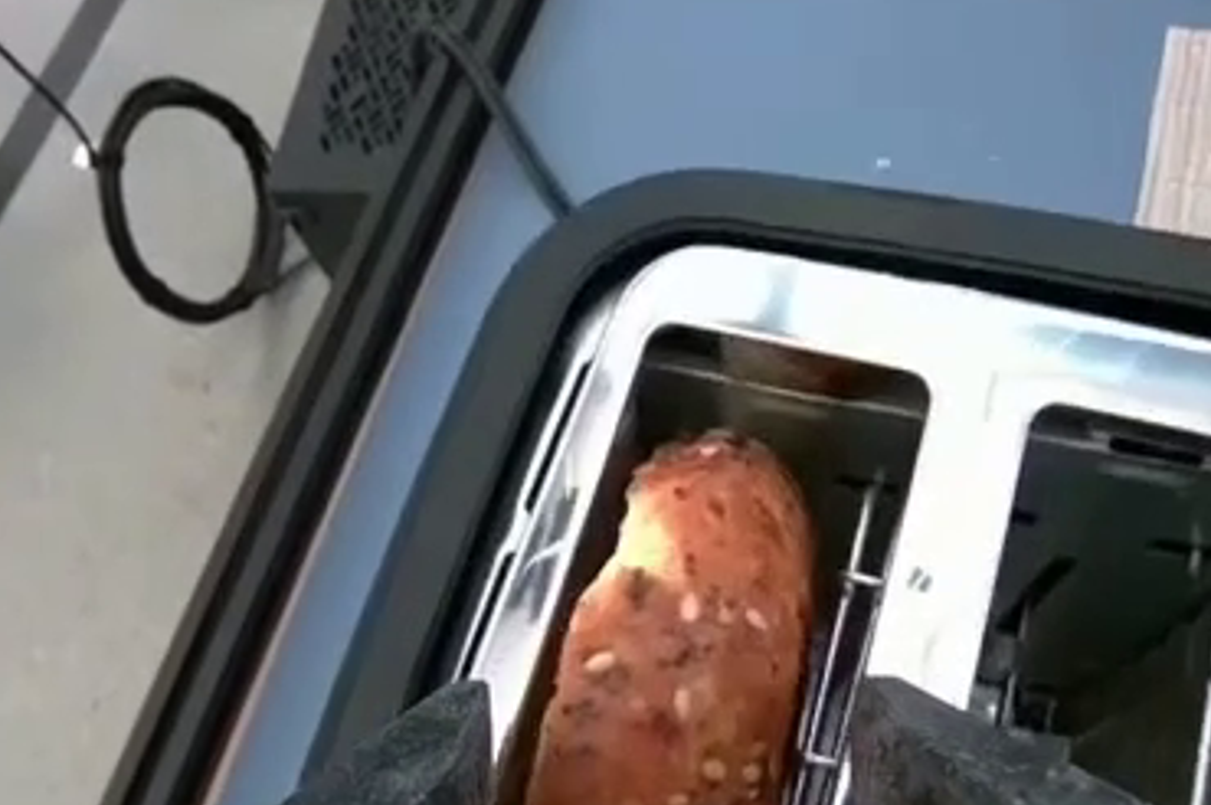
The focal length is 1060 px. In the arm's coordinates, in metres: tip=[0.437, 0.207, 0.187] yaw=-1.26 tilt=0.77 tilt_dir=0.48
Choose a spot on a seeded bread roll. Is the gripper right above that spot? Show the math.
Seeded bread roll: at (656, 754)
Where the gripper would land: (695, 734)
Gap right in the image ≈ -0.002 m
Gap up in the image ≈ -0.004 m
Image right, in the arm's axes = (cos(yaw), sin(yaw)) = (cos(-1.26), sin(-1.26)) = (0.306, -0.952)
Image up, in the arm's axes = (-sin(yaw), cos(yaw)) = (0.952, 0.306)
Move = gap right × image right + gap up × image up = -0.002 × (0.306, -0.952) + (-0.004) × (0.952, 0.306) = (-0.004, 0.001) m
New position = tip + move = (0.437, 0.207) + (-0.004, 0.001) = (0.433, 0.208) m
Length of the move = √((-0.004)² + 0.001²) = 0.004 m
Lined up (within 0.02 m)? 0.004 < 0.02, so yes
